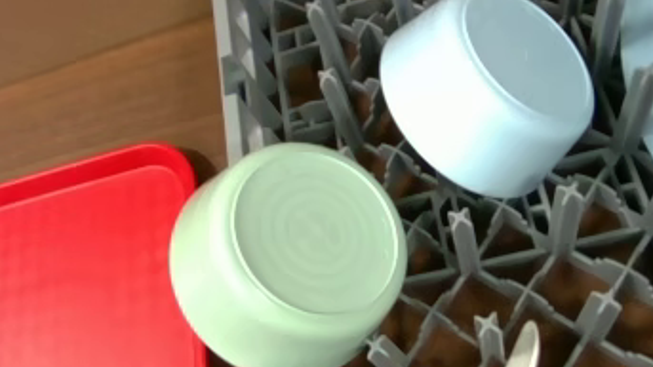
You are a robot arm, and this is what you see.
**quick q: the spot at pixel <37, 270> under 0.3 metres from the cam?**
no

**Given 0.4 metres, is the spot at pixel <130, 25> nearer the camera than that?**
no

**Could you check which is nearer to the camera, the spot at pixel <77, 162> or the spot at pixel <652, 322>? Answer in a sentence.**
Between the spot at pixel <652, 322> and the spot at pixel <77, 162>, the nearer to the camera turns out to be the spot at pixel <652, 322>.

**Check if the spot at pixel <625, 253> is closer to camera than the spot at pixel <12, 154>.**
yes

